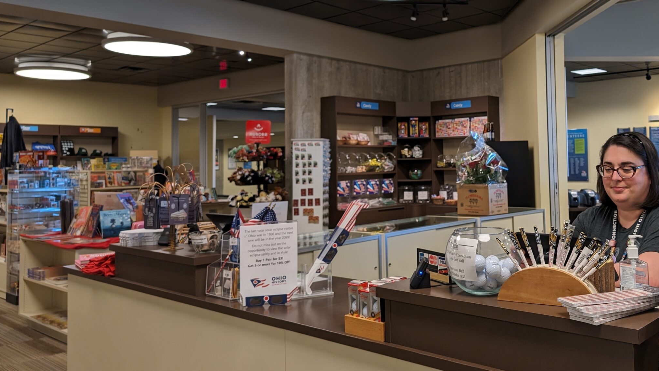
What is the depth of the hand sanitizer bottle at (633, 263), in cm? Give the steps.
Edges: (631, 234), (634, 287)
Physical size: about 16.2 cm
Size in pixels = sqrt((634 - 631)^2 + (287 - 234)^2) = 53 px
Focal length: about 560 px
Distance = focal length * physical size / size in pixels = 560 * 16.2 / 53 = 171.2 cm
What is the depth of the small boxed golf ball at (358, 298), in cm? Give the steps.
Edges: (358, 279), (359, 316)
Physical size: about 14.1 cm
Size in pixels = sqrt((359 - 358)^2 + (316 - 279)^2) = 37 px
Distance = focal length * physical size / size in pixels = 560 * 14.1 / 37 = 213.4 cm
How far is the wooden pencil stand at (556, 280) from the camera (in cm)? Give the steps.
Edges: (501, 287), (615, 282)
Physical size: about 33.7 cm
Size in pixels = sqrt((615 - 501)^2 + (287 - 282)^2) = 114 px
Distance = focal length * physical size / size in pixels = 560 * 33.7 / 114 = 165.5 cm
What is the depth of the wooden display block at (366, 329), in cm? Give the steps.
Edges: (344, 322), (384, 332)
Physical size: about 15.0 cm
Size in pixels = sqrt((384 - 344)^2 + (332 - 322)^2) = 41 px
Distance = focal length * physical size / size in pixels = 560 * 15.0 / 41 = 204.9 cm
